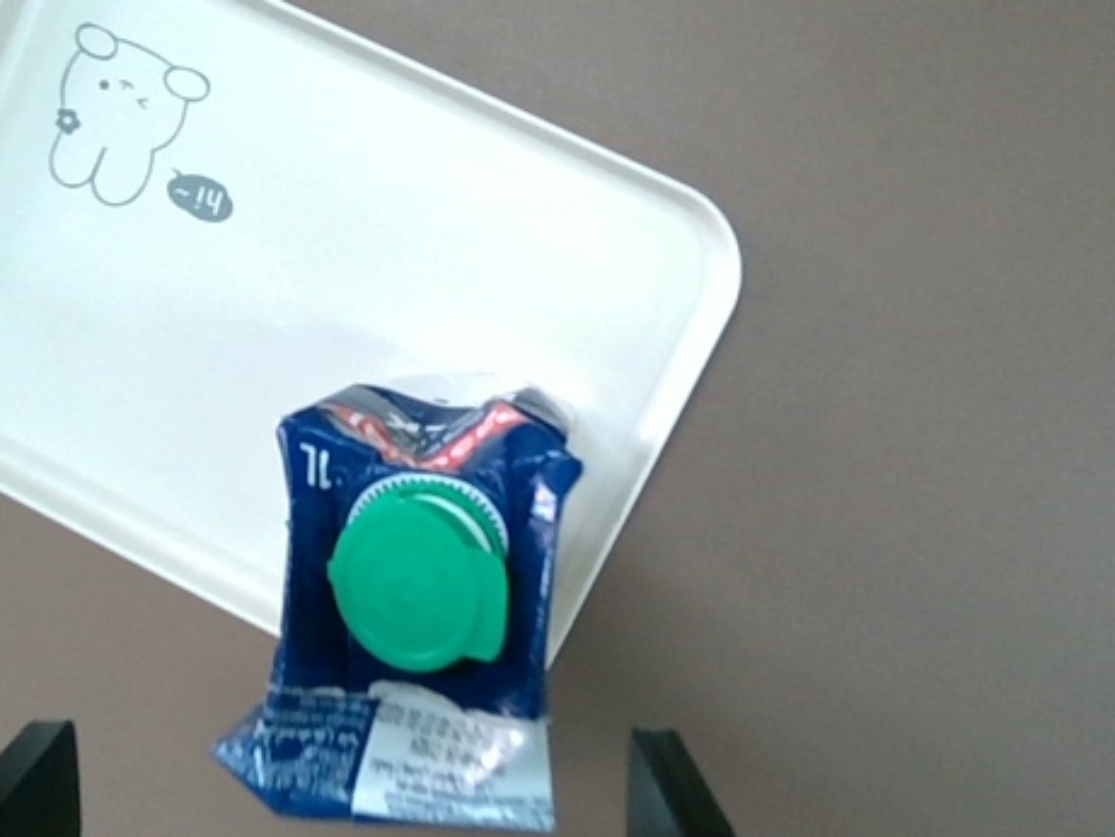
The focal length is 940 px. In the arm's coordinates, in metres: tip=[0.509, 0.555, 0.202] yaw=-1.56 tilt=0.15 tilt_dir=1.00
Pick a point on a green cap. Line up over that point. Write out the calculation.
Green cap: at (422, 586)
Spot straight below the gripper: (397, 676)
Error right in the picture: about 0.005 m
Error up in the picture: about 0.020 m
Picture right, in the arm's axes = (cos(yaw), sin(yaw)) = (cos(-1.56), sin(-1.56)) = (0.011, -1.000)
Picture up, in the arm's axes = (-sin(yaw), cos(yaw)) = (1.000, 0.011)
Move = error right * picture right + error up * picture up = 0.005 * (0.011, -1.000) + 0.020 * (1.000, 0.011) = (0.020, -0.005) m
New position = tip + move = (0.509, 0.555) + (0.020, -0.005) = (0.529, 0.550) m
Length of the move = sqrt(0.020^2 + (-0.005)^2) = 0.021 m
Lined up already (within 0.02 m)? 0.021 >= 0.02, so no
